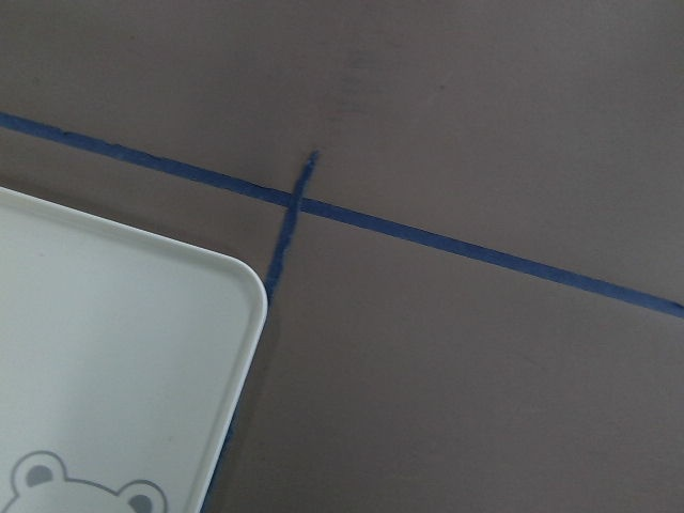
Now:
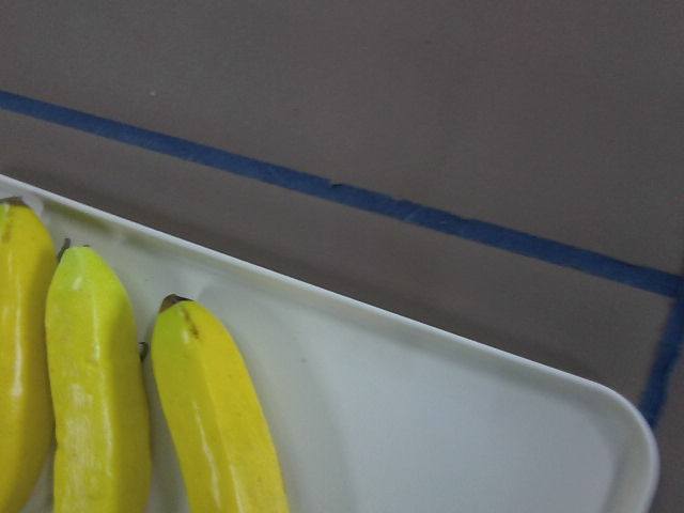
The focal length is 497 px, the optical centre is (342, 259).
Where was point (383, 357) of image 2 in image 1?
[100, 252]
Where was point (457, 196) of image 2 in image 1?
[153, 141]
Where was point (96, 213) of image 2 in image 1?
out of view
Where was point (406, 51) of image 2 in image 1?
[117, 40]
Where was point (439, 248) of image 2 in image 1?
[140, 177]
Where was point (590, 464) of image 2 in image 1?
[234, 311]
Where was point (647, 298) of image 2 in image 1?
[272, 207]
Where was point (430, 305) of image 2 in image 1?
[134, 215]
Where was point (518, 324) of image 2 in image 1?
[192, 226]
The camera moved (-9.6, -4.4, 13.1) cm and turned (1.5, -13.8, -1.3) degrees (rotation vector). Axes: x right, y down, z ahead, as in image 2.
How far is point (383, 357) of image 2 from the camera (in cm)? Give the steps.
Same point in image 1: (100, 252)
Lens distortion: small
Without the rotation = (100, 252) rotated by (-1.5, 13.8, 1.3) degrees = (235, 261)
Disparity in x = 235 − 383 = -148 px
Pixels from centre = 235 − 342 = -107 px
Depth = (focal length × move right − pixels from centre × move ahead) ÷ disparity = (497 × (-9.6) − (-107) × 13.1) ÷ (-148) = (-4771.2 − (-1401.7)) ÷ (-148) = -3369.5 ÷ (-148) = 22.8 cm
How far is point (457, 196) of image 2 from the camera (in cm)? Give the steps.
Same point in image 1: (153, 141)
Lens distortion: small
Without the rotation = (153, 141) rotated by (-1.5, 13.8, 1.3) degrees = (284, 158)
Disparity in x = 284 − 457 = -173 px
Pixels from centre = 284 − 342 = -58 px
Depth = (focal length × move right − pixels from centre × move ahead) ÷ disparity = (497 × (-9.6) − (-58) × 13.1) ÷ (-173) = (-4771.2 − (-759.8)) ÷ (-173) = -4011.4 ÷ (-173) = 23.2 cm
